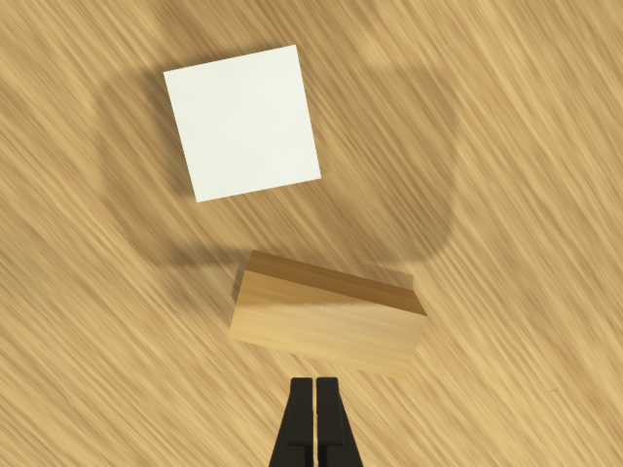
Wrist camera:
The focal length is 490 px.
Q: Which lies at a shorter distance from the camera: the block @ (327, 315) or point (171, 314)?
A: The block @ (327, 315)
Q: How far apart are point (365, 137) and point (171, 314) in real space, point to point?
A: 12.4 centimeters
Q: How far away from the viewer does the tile @ (243, 124) sit?
A: 20.6 centimeters
Q: If you measured straight from the block @ (327, 315) to point (563, 77) with a ruler, what would you get?
A: 14.3 centimeters
Q: camera to point (65, 217) distance pls
A: 22.6 centimeters
Q: Estimate depth: point (473, 164).
A: 22.0 centimeters
Q: How far is the tile @ (243, 124) from point (573, 164)?
A: 14.7 centimeters
Q: what is distance of point (240, 9) to the camera
A: 20.3 centimeters
